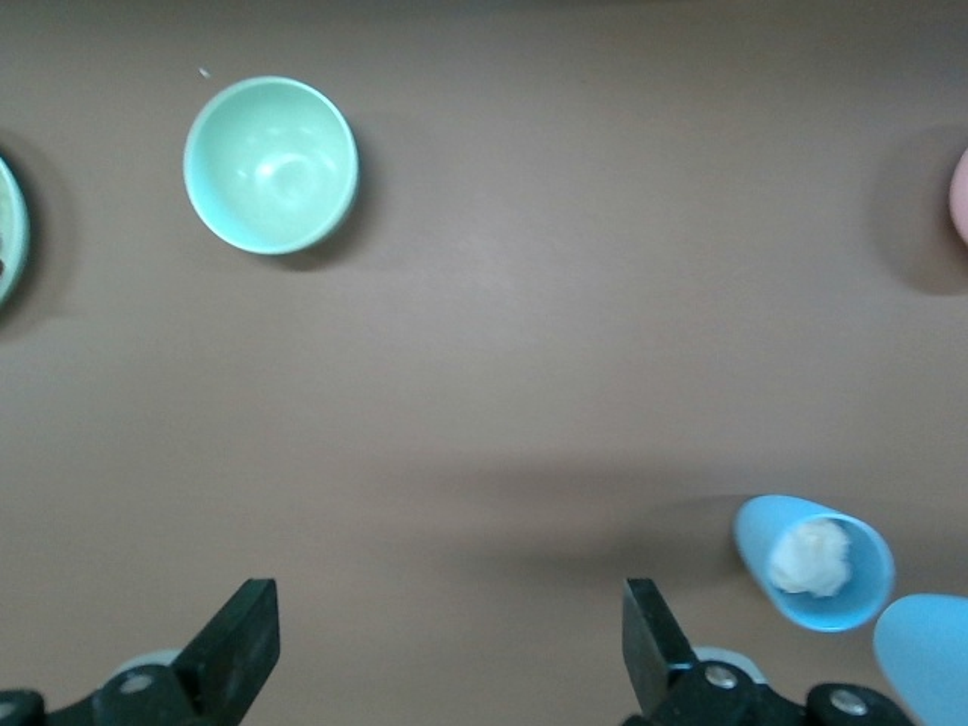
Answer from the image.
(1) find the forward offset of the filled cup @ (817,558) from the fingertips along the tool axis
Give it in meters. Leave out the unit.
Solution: 0.257
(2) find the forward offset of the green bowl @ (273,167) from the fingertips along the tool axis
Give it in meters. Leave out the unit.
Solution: 0.343
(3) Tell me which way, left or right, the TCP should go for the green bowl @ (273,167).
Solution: left
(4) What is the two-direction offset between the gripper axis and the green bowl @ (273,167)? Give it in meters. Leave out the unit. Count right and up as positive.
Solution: (-0.171, +0.202)
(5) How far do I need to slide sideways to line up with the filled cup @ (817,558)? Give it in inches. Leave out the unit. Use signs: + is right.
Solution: +9.9
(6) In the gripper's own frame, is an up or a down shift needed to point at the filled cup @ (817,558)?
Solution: down
